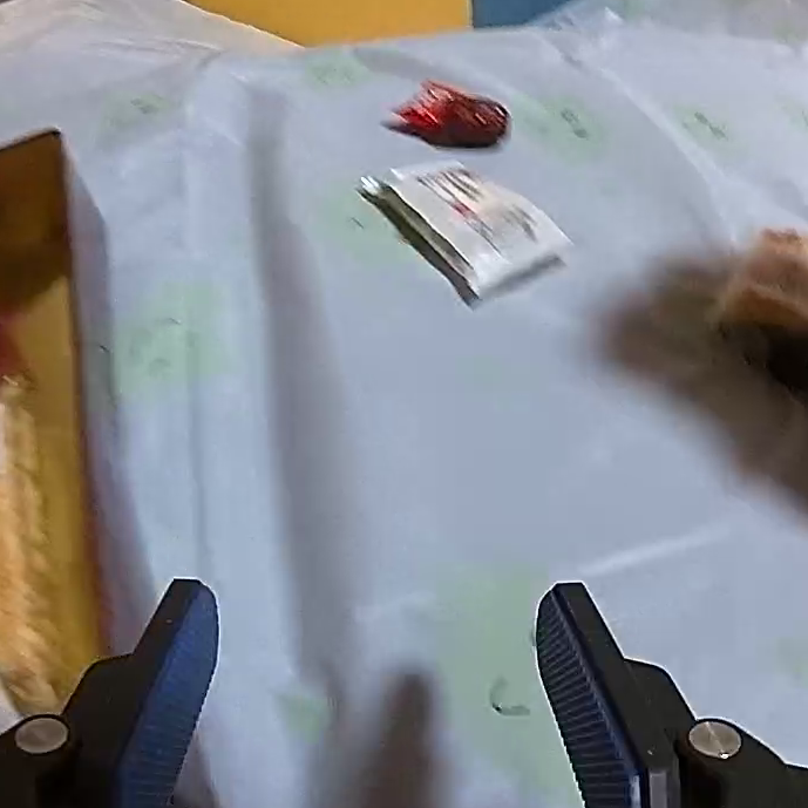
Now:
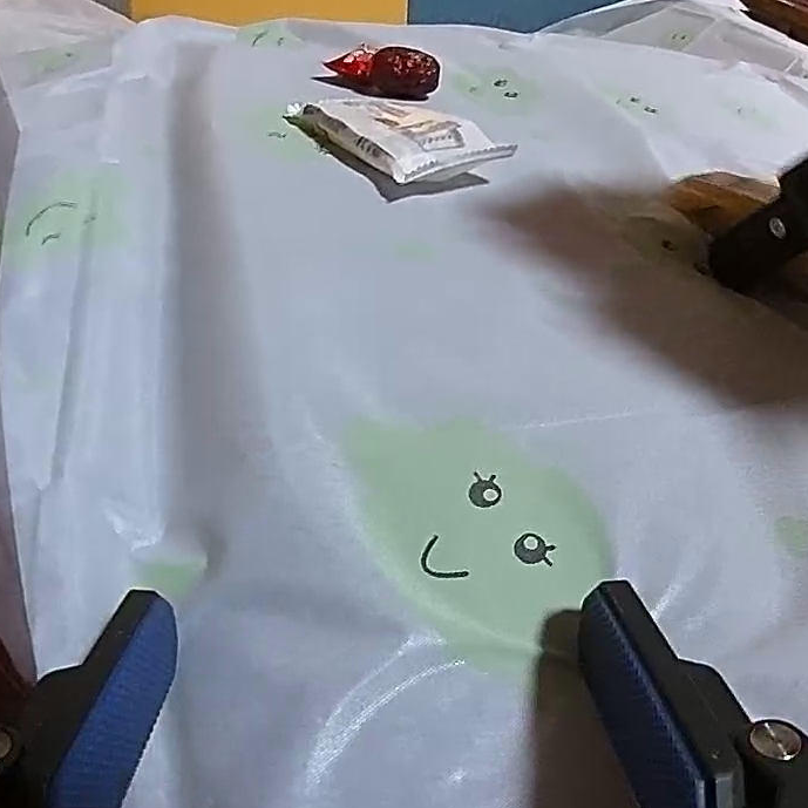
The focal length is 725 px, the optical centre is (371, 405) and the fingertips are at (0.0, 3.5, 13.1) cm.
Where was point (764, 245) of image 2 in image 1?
out of view
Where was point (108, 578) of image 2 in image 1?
[259, 722]
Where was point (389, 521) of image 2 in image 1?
[467, 663]
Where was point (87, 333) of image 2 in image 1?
[209, 481]
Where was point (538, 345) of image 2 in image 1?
[604, 478]
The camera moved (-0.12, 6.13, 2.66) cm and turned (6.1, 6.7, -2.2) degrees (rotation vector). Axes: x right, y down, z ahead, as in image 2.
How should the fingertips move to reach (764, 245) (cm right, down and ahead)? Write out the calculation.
Match in image 1: out of view, so can't triangulate
Depth by eye ≈ 19.9 cm
Right of the camera ≈ 12.3 cm
Down from the camera ≈ -5.0 cm
Offset = (right, down, depth) - fingertips = (12.3, -5.0, 19.9) - (0.0, 3.5, 13.1) = (12.3, -8.5, 6.8) cm
Is that point where the fingertips would close? no
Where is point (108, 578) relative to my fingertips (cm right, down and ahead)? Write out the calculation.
Match in image 1: (259, 722)
Lens distortion: too large to triangulate
Depth by eye ≈ 12.5 cm
Right of the camera ≈ -4.9 cm
Down from the camera ≈ 3.2 cm
Offset = (right, down, depth) - fingertips = (-4.9, 3.2, 12.5) - (0.0, 3.5, 13.1) = (-4.9, -0.3, -0.6) cm
Is that point where the fingertips would close? maybe
